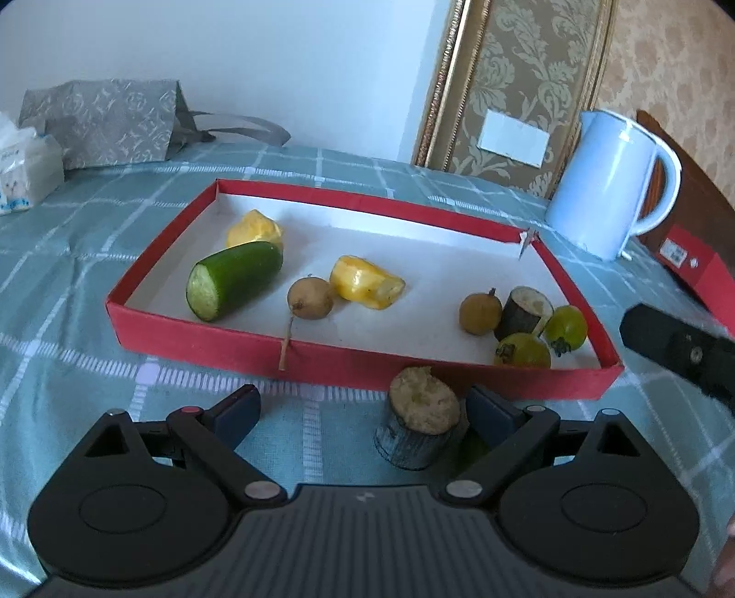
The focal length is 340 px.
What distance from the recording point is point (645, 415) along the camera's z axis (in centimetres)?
19.7

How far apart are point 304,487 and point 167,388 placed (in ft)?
0.410

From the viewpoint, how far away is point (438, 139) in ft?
2.025

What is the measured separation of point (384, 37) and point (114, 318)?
0.710 meters

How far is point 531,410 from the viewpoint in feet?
0.309

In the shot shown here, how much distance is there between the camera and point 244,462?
0.068 m

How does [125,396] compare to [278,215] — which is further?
[278,215]

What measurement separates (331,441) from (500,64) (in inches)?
28.69

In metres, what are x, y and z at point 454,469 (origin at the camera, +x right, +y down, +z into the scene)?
(0.043, 0.077, 0.145)

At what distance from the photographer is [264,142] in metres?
0.546

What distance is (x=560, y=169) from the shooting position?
68.7 cm

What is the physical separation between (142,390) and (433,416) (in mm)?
140

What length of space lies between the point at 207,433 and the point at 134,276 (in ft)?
0.446

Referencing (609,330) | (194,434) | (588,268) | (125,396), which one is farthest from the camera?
(588,268)

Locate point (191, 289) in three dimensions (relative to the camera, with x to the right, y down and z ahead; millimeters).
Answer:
(-98, -10, 179)

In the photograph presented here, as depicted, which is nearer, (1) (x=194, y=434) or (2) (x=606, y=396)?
(1) (x=194, y=434)

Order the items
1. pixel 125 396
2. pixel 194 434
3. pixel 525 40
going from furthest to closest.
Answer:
pixel 525 40, pixel 125 396, pixel 194 434

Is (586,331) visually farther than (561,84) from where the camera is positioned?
No

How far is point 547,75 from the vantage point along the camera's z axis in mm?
541

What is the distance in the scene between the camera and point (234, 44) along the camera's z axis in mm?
510

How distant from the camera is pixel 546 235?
1.488 ft

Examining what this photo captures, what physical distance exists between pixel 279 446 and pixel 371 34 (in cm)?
73.5

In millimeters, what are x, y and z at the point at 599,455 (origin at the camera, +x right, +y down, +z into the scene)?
(55, 35, 61)
